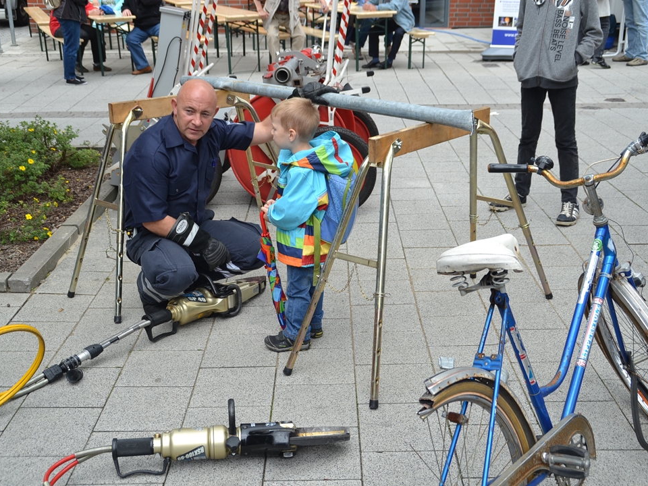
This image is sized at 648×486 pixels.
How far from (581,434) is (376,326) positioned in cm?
93

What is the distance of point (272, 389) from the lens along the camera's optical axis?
324 centimetres

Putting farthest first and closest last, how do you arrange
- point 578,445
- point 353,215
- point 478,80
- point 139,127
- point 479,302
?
point 478,80, point 139,127, point 479,302, point 353,215, point 578,445

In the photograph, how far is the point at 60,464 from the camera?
2.58m

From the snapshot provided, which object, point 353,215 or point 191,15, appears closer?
point 353,215

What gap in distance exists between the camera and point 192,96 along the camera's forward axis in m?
3.49

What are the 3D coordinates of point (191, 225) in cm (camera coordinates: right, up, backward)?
(-73, 9, -364)

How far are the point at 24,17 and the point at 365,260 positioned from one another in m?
15.4

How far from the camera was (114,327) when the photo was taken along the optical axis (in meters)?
3.82

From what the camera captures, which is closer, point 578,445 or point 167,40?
point 578,445

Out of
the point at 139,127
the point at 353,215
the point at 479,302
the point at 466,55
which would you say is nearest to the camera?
the point at 353,215

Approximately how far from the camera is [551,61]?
475 cm

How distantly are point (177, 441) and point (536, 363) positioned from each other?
184cm

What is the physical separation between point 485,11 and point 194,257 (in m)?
12.9

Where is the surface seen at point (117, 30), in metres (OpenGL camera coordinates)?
(-3.67, 3.78, -11.68)

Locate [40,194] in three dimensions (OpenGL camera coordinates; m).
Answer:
(-2.44, 0.41, -5.65)

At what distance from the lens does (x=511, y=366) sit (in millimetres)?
3379

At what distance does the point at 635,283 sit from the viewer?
269cm

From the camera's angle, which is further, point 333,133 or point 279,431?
point 333,133

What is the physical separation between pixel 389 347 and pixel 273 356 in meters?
0.63

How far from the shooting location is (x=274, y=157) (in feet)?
15.2

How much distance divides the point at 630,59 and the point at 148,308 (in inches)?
401

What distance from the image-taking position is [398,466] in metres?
2.72
